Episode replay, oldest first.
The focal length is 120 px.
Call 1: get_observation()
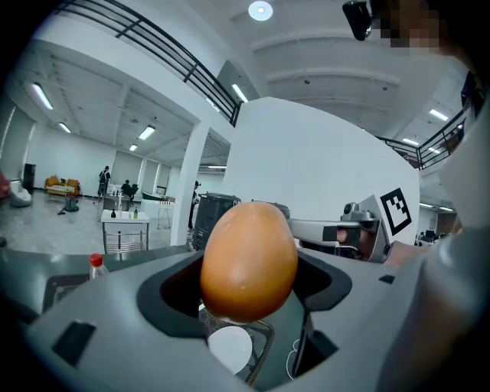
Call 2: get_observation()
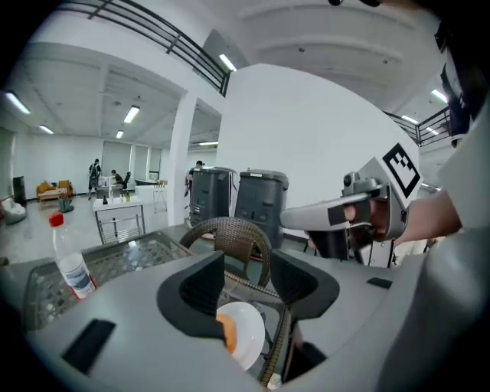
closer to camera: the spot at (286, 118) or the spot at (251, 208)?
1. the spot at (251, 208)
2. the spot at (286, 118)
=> 1
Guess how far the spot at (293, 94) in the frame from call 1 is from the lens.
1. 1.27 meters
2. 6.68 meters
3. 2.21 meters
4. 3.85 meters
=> 4
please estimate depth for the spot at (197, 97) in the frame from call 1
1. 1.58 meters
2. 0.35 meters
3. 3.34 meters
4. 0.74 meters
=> 1
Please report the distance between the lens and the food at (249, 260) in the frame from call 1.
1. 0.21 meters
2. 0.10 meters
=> 2
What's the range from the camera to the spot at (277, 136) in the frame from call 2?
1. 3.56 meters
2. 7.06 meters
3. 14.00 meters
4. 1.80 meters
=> 4
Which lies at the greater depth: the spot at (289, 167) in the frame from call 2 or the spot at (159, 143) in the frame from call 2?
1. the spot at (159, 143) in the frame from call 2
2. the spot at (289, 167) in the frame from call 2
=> 1
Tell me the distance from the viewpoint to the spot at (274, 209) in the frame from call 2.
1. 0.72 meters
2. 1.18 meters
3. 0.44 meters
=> 2
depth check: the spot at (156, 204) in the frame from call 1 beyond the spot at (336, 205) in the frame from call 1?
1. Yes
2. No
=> 1
